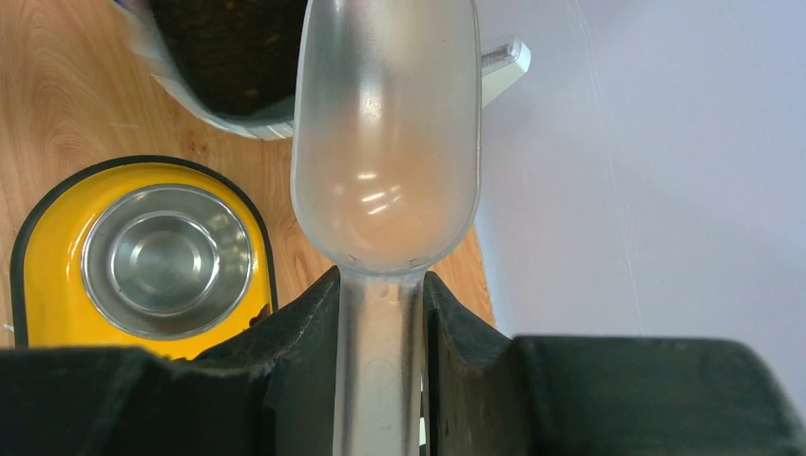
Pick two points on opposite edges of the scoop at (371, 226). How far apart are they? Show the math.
True span ≈ 5.3 cm
Edges: (300, 225), (467, 228)
Span in pixels = √((467 − 300)² + (228 − 225)²) = 167 px
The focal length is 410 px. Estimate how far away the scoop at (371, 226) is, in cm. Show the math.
Distance = focal length × true span ÷ span in pixels = 410 × 5.3 ÷ 167 = 13.0 cm
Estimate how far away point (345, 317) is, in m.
0.12
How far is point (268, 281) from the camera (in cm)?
43.0
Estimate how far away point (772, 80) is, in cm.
43.9
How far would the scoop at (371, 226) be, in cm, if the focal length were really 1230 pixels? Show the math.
Distance = focal length × true span ÷ span in pixels = 1230 × 5.3 ÷ 167 = 39.0 cm
